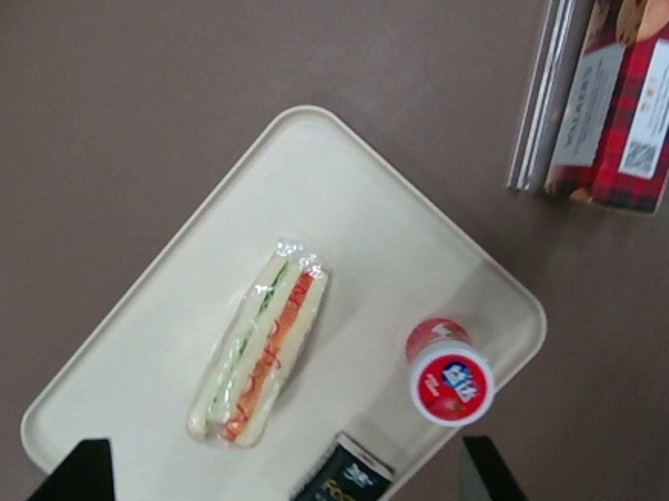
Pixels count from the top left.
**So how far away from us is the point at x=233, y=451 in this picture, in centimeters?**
About 48.9 centimeters.

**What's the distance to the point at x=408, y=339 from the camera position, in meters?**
About 0.461 meters.

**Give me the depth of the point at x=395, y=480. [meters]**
About 0.484 meters.

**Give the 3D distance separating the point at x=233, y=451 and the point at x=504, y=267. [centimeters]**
About 26.4 centimeters.

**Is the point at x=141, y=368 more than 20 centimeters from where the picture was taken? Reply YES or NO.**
YES.

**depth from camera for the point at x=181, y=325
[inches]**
About 18.7 inches.

